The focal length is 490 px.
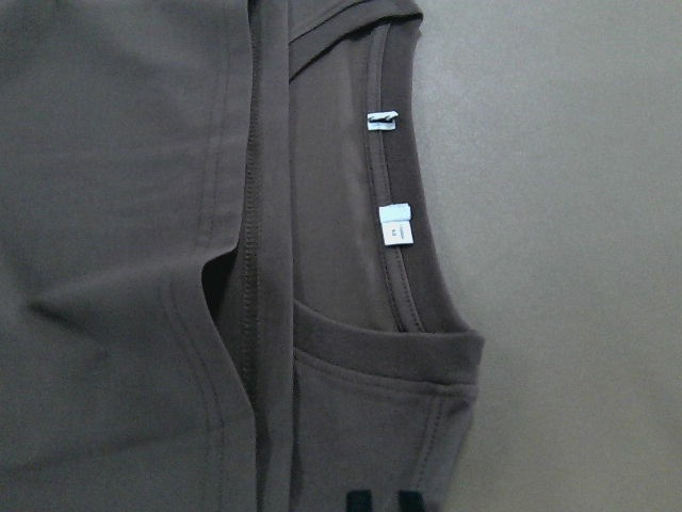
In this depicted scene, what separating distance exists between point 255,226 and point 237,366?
0.203 feet

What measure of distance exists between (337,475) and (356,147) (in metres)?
0.141

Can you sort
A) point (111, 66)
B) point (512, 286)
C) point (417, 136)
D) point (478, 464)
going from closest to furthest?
point (478, 464)
point (512, 286)
point (417, 136)
point (111, 66)

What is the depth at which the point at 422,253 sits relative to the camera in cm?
20.8

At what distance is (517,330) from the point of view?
7.62 inches

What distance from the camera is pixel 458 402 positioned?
18.5cm

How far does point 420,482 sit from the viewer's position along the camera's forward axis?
0.177 m

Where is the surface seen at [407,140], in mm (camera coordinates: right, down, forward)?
(30, -53, 229)

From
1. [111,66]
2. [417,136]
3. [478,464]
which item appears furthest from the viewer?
[111,66]

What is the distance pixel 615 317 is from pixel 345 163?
5.10 inches

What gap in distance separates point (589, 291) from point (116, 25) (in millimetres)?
280

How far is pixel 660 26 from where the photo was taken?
9.41 inches

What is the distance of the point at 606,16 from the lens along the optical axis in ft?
0.802

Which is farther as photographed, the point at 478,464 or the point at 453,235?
the point at 453,235

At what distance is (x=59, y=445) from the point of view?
0.636ft

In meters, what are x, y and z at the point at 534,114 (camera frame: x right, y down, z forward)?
(0.089, -0.065, 0.228)

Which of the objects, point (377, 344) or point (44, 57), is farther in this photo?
point (44, 57)

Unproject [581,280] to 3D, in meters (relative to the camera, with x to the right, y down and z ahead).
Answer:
(0.096, 0.010, 0.198)

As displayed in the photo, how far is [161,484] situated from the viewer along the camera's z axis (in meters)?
0.185

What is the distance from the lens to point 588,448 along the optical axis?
0.577ft

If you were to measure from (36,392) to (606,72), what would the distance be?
0.954ft

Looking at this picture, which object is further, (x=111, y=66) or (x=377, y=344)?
(x=111, y=66)

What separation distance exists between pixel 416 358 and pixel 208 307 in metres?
0.090
